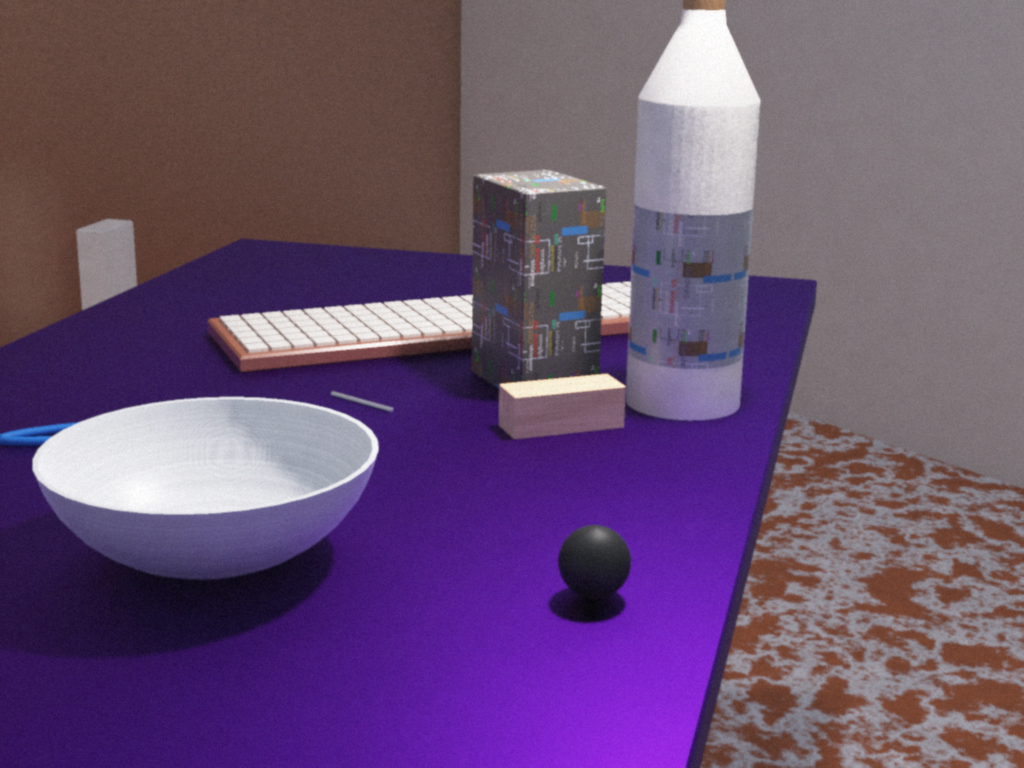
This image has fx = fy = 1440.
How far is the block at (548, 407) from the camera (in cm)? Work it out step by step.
Real size ≈ 9.2 cm
Endpoints: (499, 412), (624, 400)
Apparent size = √((624 - 499)² + (412 - 400)²) = 126 px
Distance = focal length × real size / apparent size = 1440 × 9.2 / 126 = 105.1 cm
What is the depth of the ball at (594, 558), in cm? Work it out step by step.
Real size ≈ 3.9 cm
Endpoints: (594, 525), (594, 598)
Apparent size = 598 - 525 = 73 px
Distance = focal length × real size / apparent size = 1440 × 3.9 / 73 = 76.9 cm
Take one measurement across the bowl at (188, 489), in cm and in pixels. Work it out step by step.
Real size ≈ 17.0 cm
Endpoints: (44, 494), (366, 483)
Apparent size = √((366 - 44)² + (494 - 483)²) = 322 px
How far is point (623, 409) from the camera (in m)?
1.056
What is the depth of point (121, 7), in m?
3.961
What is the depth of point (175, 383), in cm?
114.5
